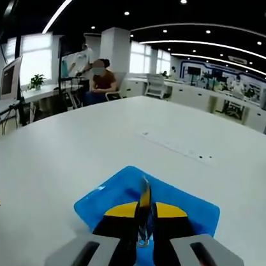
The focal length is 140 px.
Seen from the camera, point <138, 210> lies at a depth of 8.6 cm.
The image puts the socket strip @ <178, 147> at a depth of 38.9 cm.
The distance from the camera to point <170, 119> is 60.7 cm.
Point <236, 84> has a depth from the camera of 327.9 cm.
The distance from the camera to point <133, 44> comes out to 443.6 cm.
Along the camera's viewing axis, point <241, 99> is 278.5 cm out.
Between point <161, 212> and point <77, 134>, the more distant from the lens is point <77, 134>.
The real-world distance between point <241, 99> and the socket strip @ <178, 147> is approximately 386.9 cm.
